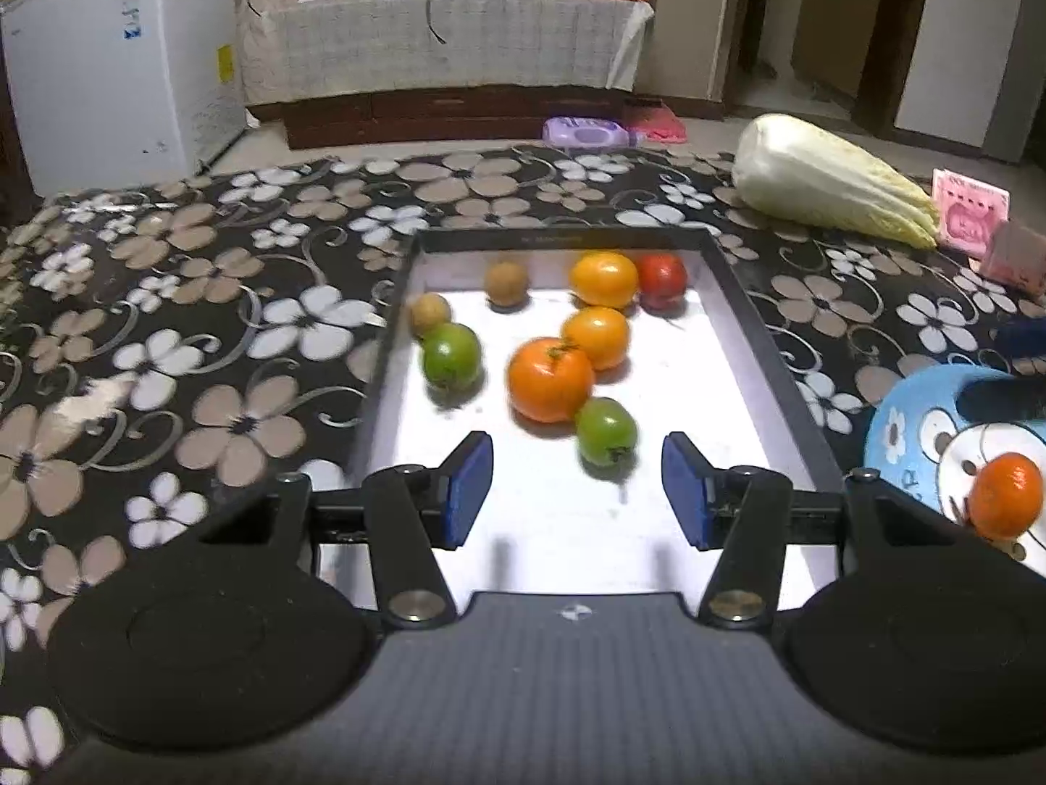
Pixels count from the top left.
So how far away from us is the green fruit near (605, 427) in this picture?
Close to 8.5 inches.
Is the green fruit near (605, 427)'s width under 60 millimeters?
yes
